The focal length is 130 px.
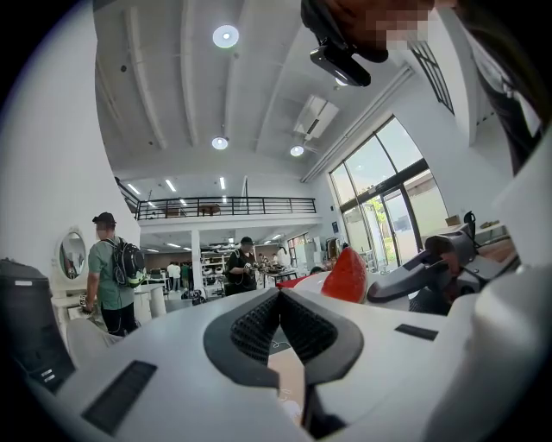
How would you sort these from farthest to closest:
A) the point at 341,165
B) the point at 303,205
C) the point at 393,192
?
the point at 303,205
the point at 341,165
the point at 393,192

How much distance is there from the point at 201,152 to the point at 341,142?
19.578ft

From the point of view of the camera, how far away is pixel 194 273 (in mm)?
3621

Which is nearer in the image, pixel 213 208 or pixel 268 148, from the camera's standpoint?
pixel 213 208

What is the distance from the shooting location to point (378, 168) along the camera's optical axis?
3538 millimetres

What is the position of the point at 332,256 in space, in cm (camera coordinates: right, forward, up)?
(211.6, 484.1, -129.6)

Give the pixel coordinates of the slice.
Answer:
(345, 277)

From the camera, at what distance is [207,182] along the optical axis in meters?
6.45

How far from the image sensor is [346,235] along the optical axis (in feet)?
16.17

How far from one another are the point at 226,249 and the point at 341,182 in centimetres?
527.2

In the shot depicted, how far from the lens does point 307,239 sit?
7.18 meters

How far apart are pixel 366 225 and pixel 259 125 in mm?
5685

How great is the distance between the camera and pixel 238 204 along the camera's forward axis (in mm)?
5462

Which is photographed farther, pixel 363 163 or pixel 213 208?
pixel 213 208

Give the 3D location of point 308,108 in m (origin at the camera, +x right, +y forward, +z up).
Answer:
(0.983, 3.436, 3.826)

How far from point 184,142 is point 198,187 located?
2736 millimetres

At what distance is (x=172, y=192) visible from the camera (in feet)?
20.68

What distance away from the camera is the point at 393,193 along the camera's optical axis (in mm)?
3179
